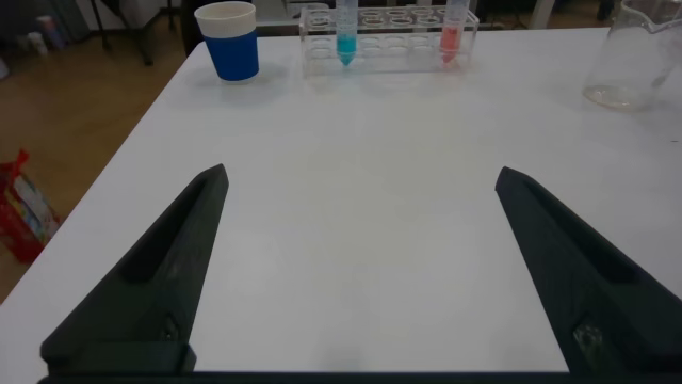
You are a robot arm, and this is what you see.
Say how far the point at column 53, row 29 is from the point at column 292, row 333.
[A] 11.60 m [B] 7.60 m [C] 4.98 m [D] 3.27 m
Answer: D
The point at column 53, row 29 or the point at column 256, row 163, farther from camera?
[A] the point at column 256, row 163 [B] the point at column 53, row 29
Answer: B
Estimate the distance from the camera to the point at column 20, row 56.
[A] 2.47 m [B] 1.43 m
Answer: A
The point at column 141, row 162 — depth?
[A] 0.25 m [B] 0.52 m [C] 0.36 m
Answer: C
Please determine how far apart the point at column 593, row 178 and the point at column 256, row 163 are.
[A] 1.07 m [B] 0.72 m [C] 0.33 m [D] 0.49 m
Answer: C
For this image, determine the depth of the point at column 292, row 333.
[A] 0.38 m [B] 0.23 m
Answer: B
Does the camera see the point at column 398, row 97 at a greater distance than the point at column 593, row 178?
[A] No [B] Yes
Answer: B
What is the distance between the point at column 398, row 97 and the point at column 20, row 56, measured point to point?
[A] 5.20 m [B] 8.38 m [C] 3.22 m [D] 2.00 m
Answer: C
